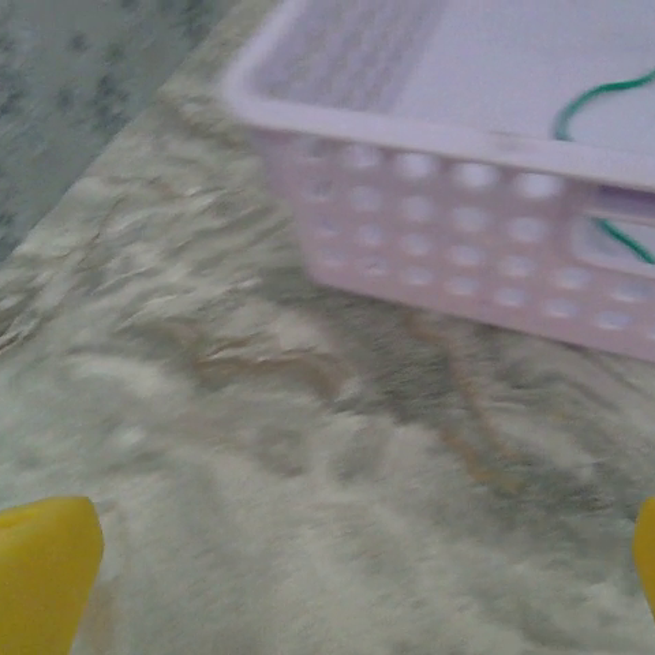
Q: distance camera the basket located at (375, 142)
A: 118 mm.
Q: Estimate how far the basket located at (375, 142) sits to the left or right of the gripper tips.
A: Right by 2 mm.
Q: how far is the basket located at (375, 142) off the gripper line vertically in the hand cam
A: Up by 58 mm.
